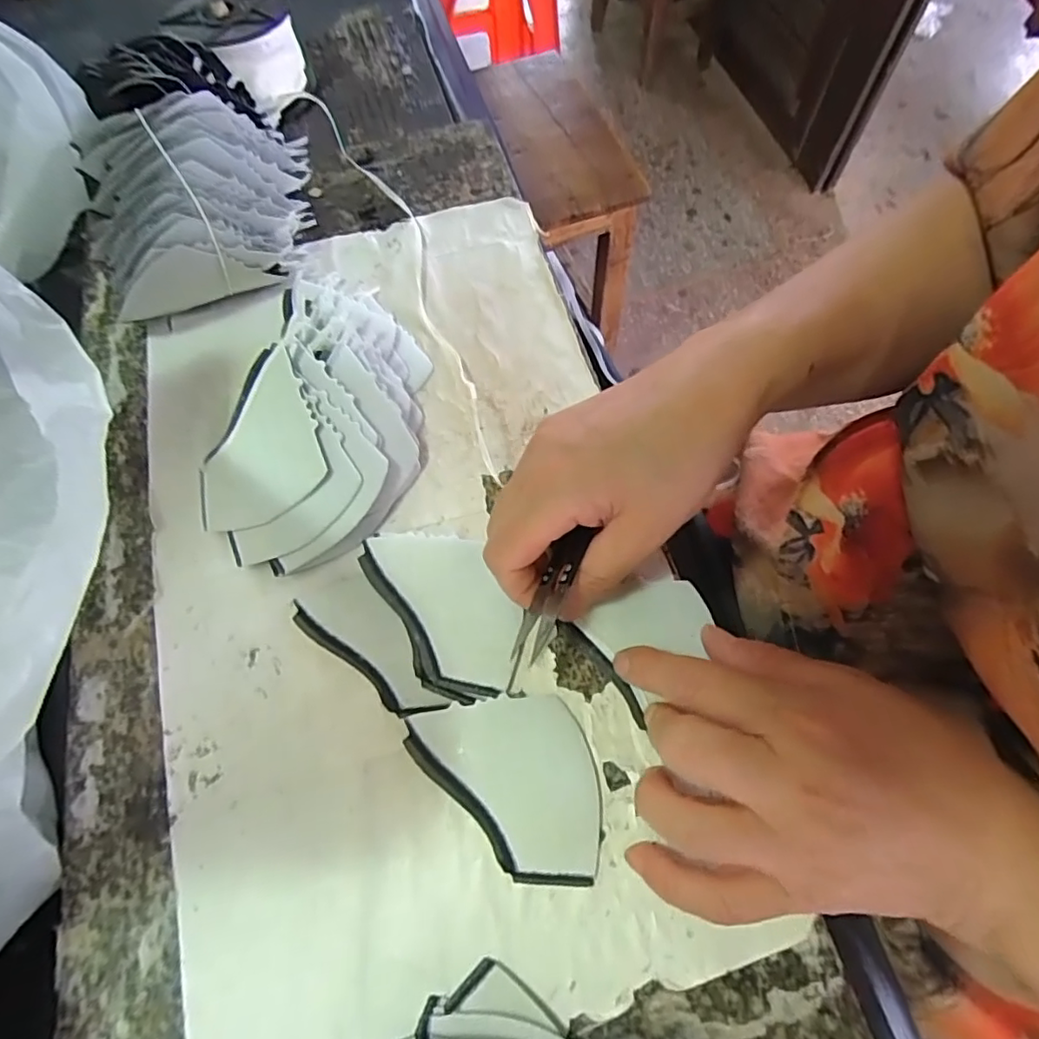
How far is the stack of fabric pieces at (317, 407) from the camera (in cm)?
31.4
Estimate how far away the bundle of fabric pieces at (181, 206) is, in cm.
35.5
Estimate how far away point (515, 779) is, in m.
0.252
